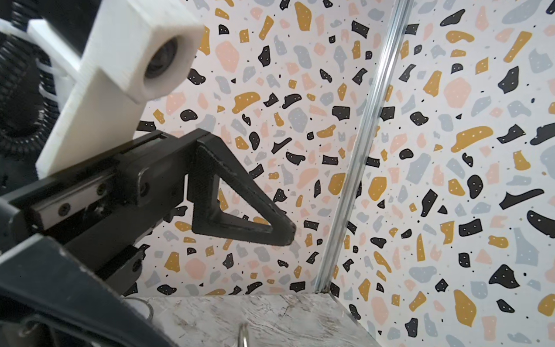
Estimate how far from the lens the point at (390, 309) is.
About 72.8 cm.
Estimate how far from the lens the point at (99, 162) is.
About 13.3 cm.
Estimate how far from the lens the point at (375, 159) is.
About 84.7 cm.
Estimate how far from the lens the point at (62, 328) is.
About 8.3 cm.
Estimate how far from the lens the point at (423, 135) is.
About 73.4 cm.
